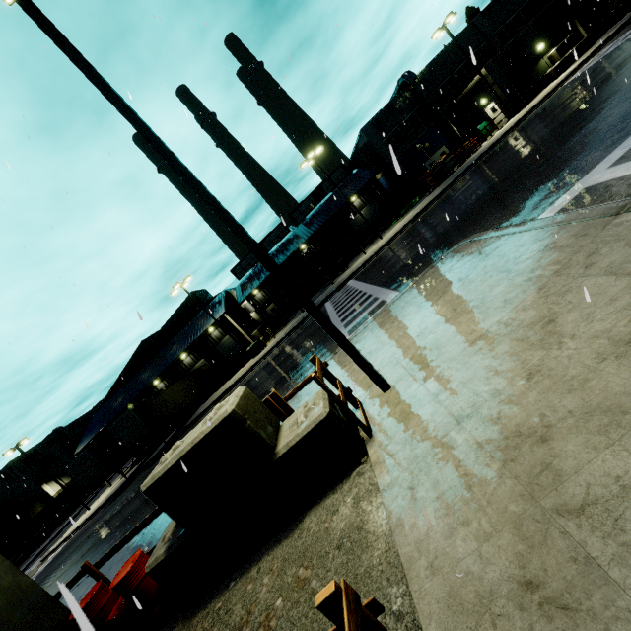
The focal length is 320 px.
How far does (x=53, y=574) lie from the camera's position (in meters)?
18.8

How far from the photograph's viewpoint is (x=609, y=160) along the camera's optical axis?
696 cm

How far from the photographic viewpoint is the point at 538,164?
11.0 m

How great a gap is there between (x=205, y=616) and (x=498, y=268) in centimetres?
755

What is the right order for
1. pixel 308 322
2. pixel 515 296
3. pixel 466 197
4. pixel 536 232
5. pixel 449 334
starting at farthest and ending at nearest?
pixel 308 322, pixel 466 197, pixel 536 232, pixel 449 334, pixel 515 296

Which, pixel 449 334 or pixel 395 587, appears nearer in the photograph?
pixel 395 587

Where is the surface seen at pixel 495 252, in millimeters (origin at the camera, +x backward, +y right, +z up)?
(-6871, 3919, 1363)

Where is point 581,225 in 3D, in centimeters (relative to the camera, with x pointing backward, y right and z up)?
(-513, 432, 147)

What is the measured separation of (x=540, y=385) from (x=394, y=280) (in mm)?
10334

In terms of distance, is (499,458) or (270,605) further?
(270,605)

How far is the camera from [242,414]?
4.71 meters

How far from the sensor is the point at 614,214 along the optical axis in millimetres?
4645

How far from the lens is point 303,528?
4516mm

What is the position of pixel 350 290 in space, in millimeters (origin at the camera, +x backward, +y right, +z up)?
(-20578, 2283, 1640)

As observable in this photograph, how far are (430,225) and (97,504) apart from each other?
3966 centimetres

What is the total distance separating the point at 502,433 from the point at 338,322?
11.9m

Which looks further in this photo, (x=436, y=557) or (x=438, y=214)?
(x=438, y=214)

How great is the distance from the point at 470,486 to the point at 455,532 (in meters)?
0.43

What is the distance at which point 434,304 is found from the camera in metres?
7.15

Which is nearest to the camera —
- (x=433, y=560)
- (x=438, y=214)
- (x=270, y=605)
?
(x=433, y=560)

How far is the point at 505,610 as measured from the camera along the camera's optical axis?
2053 mm

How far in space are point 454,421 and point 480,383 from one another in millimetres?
617

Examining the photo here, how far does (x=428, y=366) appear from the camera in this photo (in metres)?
5.20
